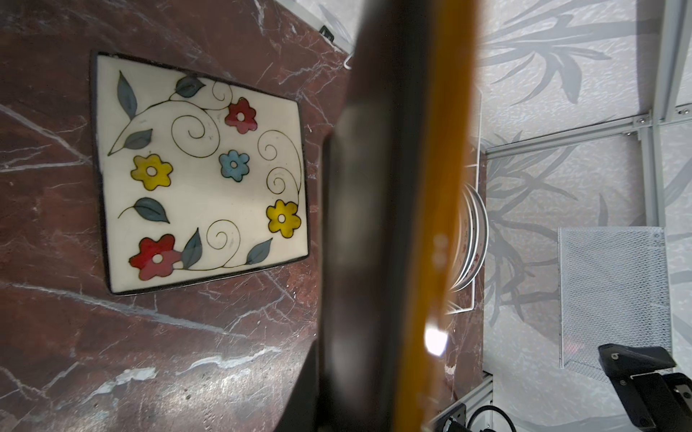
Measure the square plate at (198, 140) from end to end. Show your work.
Physical size: about 20.8 cm
Edge pixels: (191, 72), (210, 279)
Apparent size = sqrt((210 - 191)^2 + (279 - 72)^2) = 208 px
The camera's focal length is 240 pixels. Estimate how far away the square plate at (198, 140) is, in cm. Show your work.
Depth = focal length * physical size / apparent size = 240 * 20.8 / 208 = 24.0 cm
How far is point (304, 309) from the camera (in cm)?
37.5
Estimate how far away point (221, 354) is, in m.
0.300
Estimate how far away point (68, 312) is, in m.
0.220
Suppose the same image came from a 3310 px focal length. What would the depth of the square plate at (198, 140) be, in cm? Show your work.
Depth = focal length * physical size / apparent size = 3310 * 20.8 / 208 = 331.0 cm
